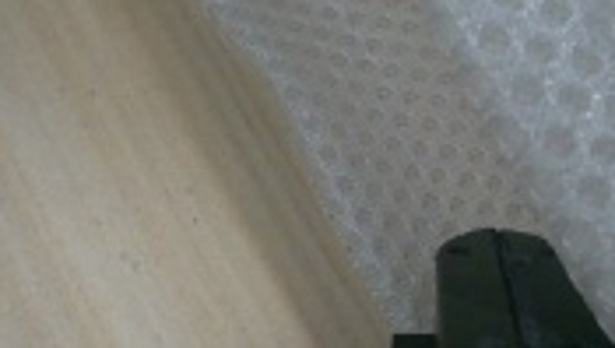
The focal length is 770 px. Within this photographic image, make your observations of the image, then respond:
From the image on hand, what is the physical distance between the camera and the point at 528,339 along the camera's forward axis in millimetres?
64

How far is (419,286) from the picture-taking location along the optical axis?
10.2 centimetres

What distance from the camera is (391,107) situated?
0.10m

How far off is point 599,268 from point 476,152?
2.5cm

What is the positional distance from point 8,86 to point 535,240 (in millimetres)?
85

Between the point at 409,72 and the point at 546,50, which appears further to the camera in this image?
the point at 409,72

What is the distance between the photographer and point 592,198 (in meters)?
0.08

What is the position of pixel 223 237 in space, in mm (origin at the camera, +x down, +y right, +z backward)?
(10, -12, -117)

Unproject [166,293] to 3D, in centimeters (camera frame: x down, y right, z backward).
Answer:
(1.8, -2.0, -11.5)

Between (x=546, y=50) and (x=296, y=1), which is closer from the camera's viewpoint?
(x=546, y=50)

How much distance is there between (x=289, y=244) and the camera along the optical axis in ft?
0.38

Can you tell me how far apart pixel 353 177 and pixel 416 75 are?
21 millimetres

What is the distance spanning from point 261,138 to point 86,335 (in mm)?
39

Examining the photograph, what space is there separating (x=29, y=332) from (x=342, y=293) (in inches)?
1.76

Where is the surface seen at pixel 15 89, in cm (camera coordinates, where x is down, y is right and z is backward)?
(-1.2, -4.4, -12.7)

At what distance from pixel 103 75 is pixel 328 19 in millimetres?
36

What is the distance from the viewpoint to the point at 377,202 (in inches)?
4.27

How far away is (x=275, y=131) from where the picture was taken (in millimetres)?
122

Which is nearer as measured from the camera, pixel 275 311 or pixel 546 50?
pixel 546 50

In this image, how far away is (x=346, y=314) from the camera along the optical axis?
11.2 centimetres

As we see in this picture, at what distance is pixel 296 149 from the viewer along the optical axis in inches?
4.75
